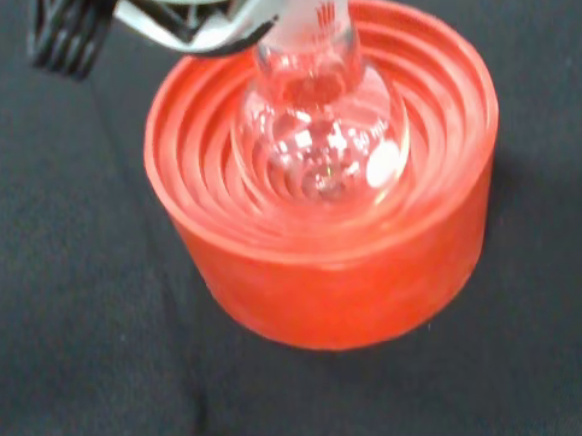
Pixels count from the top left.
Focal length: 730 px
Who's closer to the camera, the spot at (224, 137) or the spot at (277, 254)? The spot at (277, 254)
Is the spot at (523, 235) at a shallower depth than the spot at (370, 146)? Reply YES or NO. NO
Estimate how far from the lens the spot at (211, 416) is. Approximately 20.5 cm
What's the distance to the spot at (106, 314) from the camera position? Approximately 23.0 cm
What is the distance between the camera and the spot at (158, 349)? Approximately 22.0 cm
